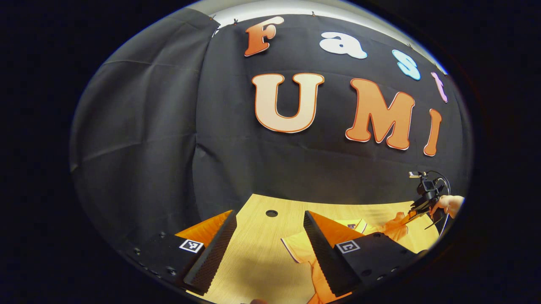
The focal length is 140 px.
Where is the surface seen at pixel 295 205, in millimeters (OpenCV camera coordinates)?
(132, 301, 660)

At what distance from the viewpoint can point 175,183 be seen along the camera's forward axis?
0.503 metres

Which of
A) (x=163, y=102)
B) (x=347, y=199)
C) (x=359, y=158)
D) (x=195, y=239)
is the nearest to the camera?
(x=195, y=239)

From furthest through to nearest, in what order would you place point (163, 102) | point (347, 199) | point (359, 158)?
point (347, 199), point (359, 158), point (163, 102)

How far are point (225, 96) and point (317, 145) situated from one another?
518mm

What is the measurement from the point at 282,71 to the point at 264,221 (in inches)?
30.60

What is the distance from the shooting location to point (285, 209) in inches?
24.70

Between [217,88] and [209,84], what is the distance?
0.172ft

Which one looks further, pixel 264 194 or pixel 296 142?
pixel 264 194

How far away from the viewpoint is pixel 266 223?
0.520 m

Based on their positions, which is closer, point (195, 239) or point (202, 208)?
point (195, 239)

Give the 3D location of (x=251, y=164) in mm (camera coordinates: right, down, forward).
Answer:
(-101, 57, 715)

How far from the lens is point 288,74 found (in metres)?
0.509

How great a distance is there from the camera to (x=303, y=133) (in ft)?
1.904

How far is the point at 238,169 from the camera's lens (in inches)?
27.28

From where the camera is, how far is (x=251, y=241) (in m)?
0.404

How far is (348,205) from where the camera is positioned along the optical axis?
61.8 centimetres

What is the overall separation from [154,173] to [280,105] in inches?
25.73

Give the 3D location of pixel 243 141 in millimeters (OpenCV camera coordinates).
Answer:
(-139, -80, 674)

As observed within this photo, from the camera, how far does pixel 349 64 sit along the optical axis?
15.15 inches

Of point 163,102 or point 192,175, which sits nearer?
point 163,102

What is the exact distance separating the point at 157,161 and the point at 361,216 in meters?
0.987

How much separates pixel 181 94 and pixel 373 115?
2.808ft
